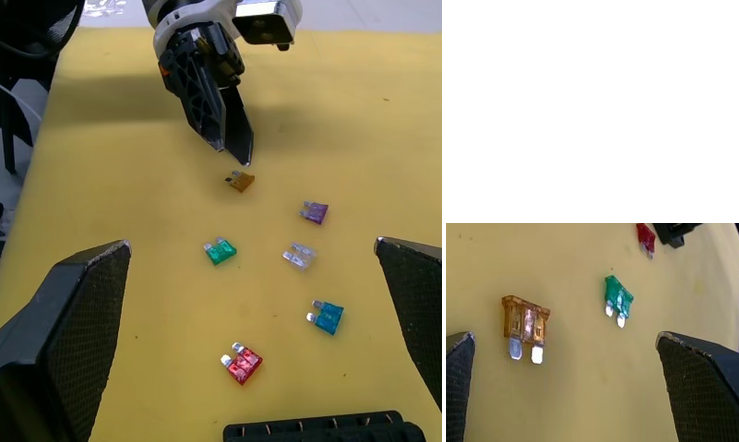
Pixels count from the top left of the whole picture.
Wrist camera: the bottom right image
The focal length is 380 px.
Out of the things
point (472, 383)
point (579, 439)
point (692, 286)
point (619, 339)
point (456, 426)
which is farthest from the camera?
point (692, 286)

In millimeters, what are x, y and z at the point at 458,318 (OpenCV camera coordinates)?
(-36, -4, 99)

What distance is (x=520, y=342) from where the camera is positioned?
0.115 meters

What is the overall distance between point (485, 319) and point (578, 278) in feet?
0.200

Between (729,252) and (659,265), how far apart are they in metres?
0.270

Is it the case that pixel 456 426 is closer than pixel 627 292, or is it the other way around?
pixel 456 426

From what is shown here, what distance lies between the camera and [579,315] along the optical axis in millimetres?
151

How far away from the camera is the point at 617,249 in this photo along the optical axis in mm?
205

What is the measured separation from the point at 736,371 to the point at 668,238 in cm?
21.1

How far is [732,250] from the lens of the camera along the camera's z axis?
1.697ft

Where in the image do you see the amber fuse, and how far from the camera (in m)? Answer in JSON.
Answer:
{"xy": [524, 325], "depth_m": 0.115}

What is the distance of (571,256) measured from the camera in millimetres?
161

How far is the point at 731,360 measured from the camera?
0.256 ft

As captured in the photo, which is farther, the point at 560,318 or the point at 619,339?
the point at 619,339

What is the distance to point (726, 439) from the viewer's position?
0.233 feet

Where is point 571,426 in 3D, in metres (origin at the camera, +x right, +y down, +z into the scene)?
(-0.007, 0.030, 0.127)

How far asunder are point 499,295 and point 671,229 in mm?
187

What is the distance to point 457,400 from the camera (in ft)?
0.239
